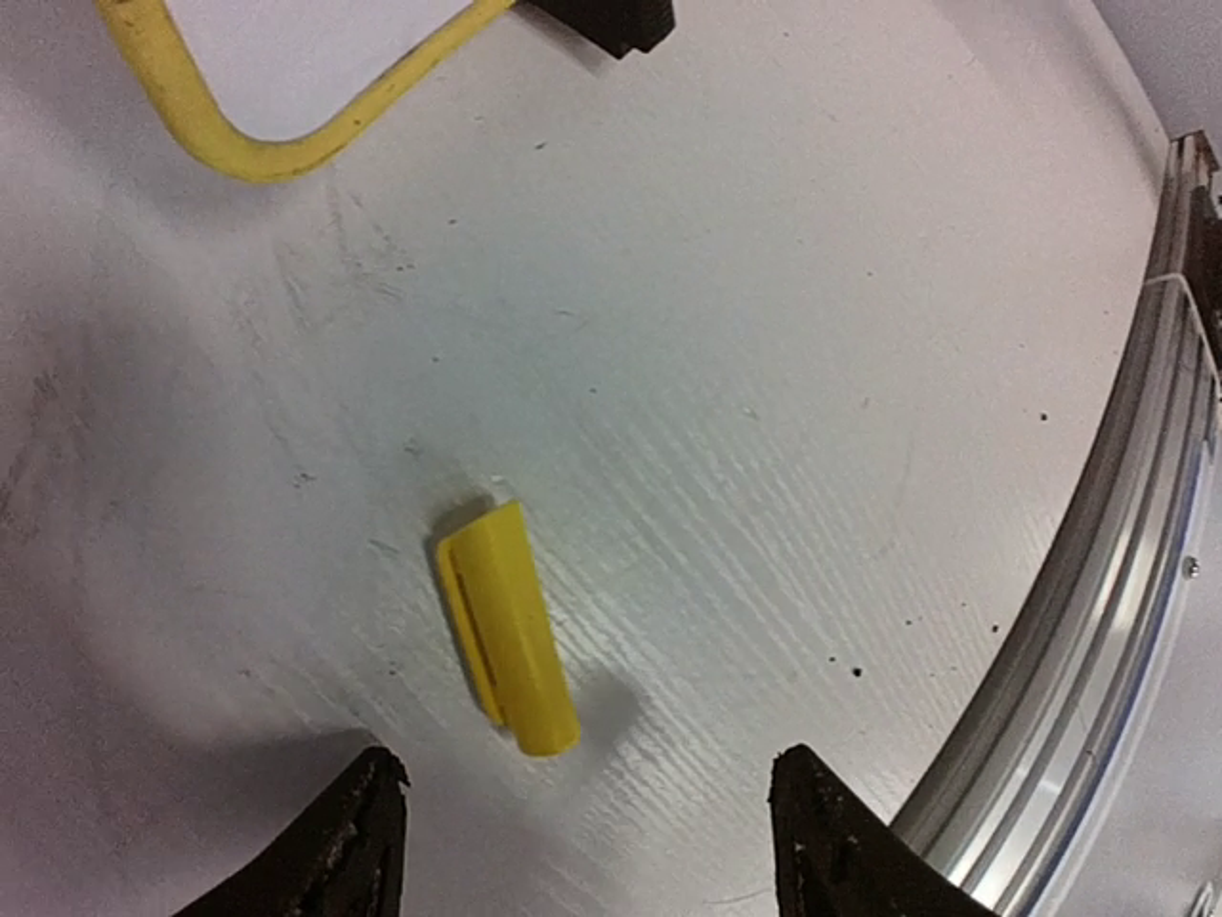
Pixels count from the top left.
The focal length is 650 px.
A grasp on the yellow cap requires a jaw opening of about 1.6 cm.
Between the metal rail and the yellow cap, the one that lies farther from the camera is the metal rail.
